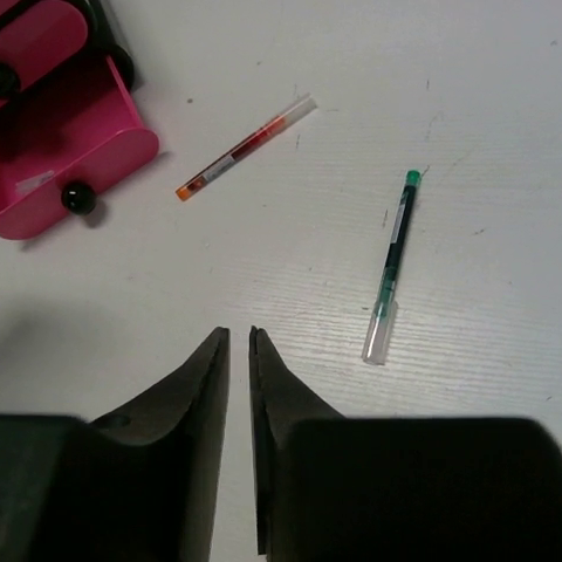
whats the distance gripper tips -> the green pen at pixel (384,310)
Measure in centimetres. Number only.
18.5
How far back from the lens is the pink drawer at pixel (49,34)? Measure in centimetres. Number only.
38.9
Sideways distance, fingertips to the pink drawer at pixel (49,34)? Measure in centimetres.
17.6 to the left
